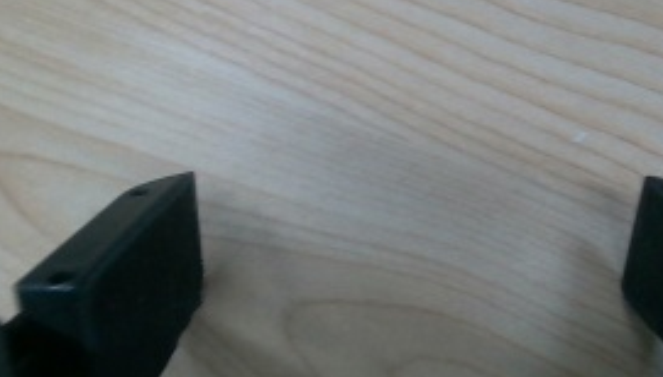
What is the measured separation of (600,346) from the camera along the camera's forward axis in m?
0.10

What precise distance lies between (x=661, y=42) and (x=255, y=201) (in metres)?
0.10

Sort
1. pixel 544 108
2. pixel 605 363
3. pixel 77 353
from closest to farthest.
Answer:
pixel 77 353 → pixel 605 363 → pixel 544 108

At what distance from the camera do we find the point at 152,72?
0.13 metres

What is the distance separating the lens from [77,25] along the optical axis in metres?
0.14

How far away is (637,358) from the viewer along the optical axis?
0.320 ft

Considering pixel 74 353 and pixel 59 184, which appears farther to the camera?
pixel 59 184

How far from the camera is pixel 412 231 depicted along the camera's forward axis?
0.11 m

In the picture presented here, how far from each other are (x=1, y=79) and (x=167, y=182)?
0.07 meters

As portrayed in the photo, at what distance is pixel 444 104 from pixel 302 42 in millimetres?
38

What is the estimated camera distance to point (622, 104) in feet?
0.39

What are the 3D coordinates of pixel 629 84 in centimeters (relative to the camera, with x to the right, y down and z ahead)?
(7.0, -2.4, 12.1)

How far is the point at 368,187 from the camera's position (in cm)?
11.5

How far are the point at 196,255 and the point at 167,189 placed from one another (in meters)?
0.02

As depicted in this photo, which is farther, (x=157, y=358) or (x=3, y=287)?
(x=3, y=287)

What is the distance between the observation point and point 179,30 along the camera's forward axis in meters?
0.13

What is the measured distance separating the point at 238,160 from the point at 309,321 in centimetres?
3.9

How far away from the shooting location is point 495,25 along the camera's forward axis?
0.13 m

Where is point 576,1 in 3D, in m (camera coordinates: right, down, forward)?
(0.063, -0.048, 0.131)

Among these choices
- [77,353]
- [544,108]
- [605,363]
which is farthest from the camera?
[544,108]

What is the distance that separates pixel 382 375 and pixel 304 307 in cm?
2.0

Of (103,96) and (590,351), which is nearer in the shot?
(590,351)

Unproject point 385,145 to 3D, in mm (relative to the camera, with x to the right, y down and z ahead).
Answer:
(12, -10, 118)
